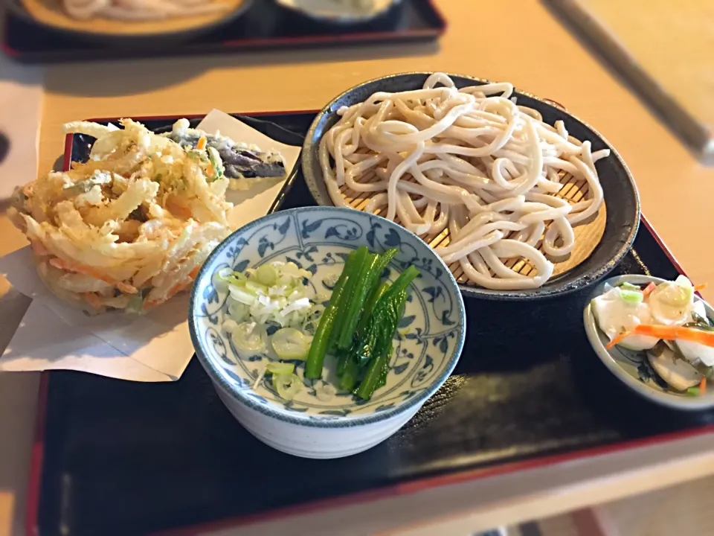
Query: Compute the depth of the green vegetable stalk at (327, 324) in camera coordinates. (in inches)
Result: 17 in or so.
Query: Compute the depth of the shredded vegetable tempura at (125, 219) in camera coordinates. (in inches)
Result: 17 in or so.
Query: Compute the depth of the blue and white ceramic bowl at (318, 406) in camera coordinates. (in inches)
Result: 16 in or so.
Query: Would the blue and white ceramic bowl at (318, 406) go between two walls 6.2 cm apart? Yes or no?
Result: no
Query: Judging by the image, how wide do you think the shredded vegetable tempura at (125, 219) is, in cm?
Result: Around 11 cm, I'd say.
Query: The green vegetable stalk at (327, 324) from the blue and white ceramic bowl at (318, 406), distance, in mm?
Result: Estimated: 43 mm.
